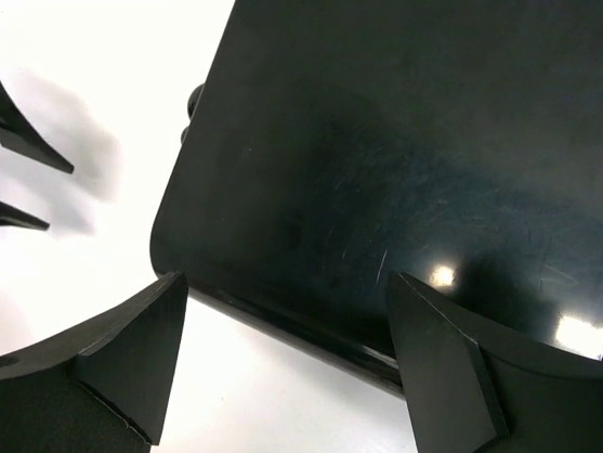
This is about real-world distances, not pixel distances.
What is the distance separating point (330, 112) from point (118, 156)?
14.11 inches

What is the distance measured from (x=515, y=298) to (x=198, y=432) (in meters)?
0.327

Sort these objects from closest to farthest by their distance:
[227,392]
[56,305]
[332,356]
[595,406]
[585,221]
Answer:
[595,406], [585,221], [332,356], [227,392], [56,305]

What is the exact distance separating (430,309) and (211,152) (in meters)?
0.120

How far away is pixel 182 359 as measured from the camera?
1.283 ft

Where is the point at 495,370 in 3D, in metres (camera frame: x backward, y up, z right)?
(-0.075, -0.025, 0.034)

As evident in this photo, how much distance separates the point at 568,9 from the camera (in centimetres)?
14.1

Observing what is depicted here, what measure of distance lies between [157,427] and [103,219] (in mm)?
382

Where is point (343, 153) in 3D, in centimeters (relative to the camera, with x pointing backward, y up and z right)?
(-16.4, 2.8, 1.6)

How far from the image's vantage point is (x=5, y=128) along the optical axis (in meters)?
0.341

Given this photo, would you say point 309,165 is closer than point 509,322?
No

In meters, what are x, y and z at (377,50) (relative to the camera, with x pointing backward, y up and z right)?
(-0.165, 0.068, 0.029)

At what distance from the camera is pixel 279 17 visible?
183 millimetres

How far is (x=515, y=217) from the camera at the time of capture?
13.9 centimetres

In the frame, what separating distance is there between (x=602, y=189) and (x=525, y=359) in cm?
8.5

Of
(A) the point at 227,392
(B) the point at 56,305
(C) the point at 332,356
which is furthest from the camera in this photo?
(B) the point at 56,305

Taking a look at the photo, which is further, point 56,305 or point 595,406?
point 56,305

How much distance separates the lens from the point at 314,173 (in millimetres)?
168

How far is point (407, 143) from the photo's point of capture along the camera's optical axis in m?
0.155

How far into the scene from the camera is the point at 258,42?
18.6cm

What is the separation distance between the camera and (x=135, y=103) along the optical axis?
1.508 ft

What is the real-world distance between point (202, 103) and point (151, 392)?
0.426ft

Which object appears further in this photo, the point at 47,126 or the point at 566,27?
the point at 47,126
